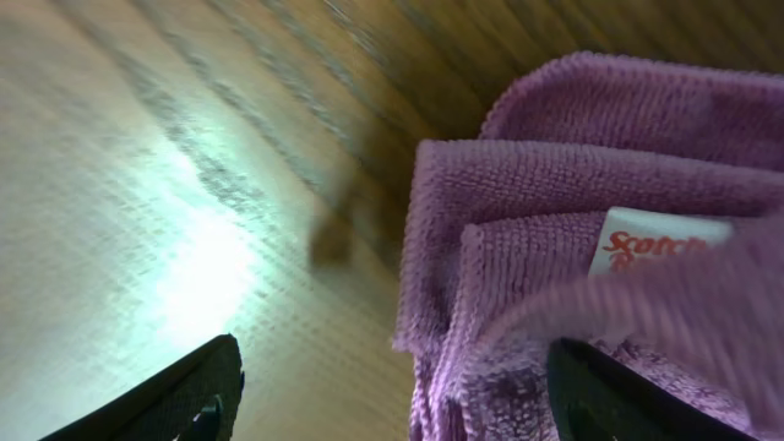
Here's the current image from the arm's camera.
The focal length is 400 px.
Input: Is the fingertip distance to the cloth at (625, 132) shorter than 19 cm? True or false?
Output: true
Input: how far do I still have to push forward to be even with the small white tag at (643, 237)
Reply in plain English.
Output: Moving straight along its axis, the tool tip reaches the level of the small white tag at (643, 237) after 0.8 cm.
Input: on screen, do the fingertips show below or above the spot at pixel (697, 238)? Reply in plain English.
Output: In the image, the fingertips are below the spot at pixel (697, 238).
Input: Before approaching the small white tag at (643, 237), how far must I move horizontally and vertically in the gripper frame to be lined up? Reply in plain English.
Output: The alignment correction needed for the small white tag at (643, 237) in the end effector's frame is 5.8 cm right and 3.0 cm up.
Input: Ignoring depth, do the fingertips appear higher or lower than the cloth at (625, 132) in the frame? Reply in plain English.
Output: In the frame, the fingertips appear lower than the cloth at (625, 132).
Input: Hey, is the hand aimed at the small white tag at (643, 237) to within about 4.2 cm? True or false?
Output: false
